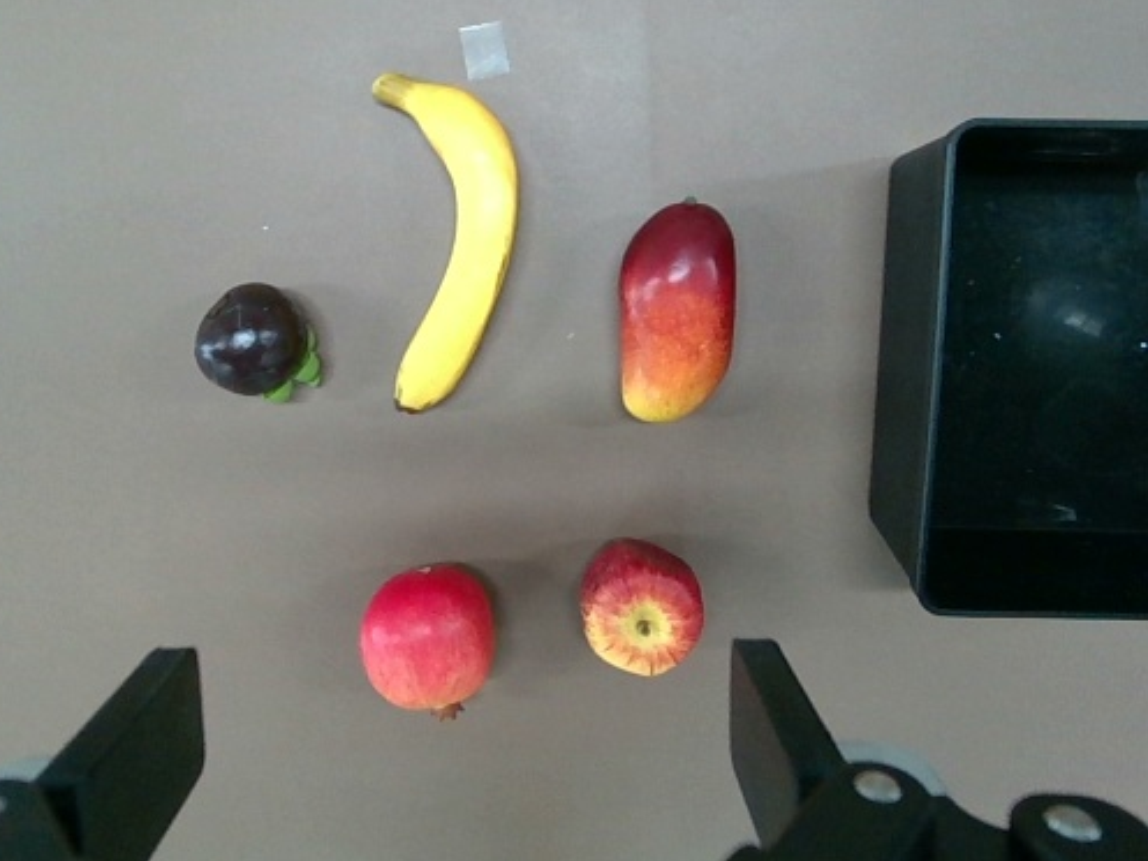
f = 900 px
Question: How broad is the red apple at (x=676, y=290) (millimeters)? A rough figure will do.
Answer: About 60 millimetres.

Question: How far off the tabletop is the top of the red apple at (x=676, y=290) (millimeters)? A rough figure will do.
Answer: About 57 millimetres.

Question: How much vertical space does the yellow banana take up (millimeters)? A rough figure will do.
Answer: About 34 millimetres.

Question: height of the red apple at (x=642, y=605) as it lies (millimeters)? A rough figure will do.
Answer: About 68 millimetres.

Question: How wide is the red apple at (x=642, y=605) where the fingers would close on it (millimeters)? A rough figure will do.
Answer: About 70 millimetres.

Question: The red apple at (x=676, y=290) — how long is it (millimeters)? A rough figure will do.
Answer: About 116 millimetres.

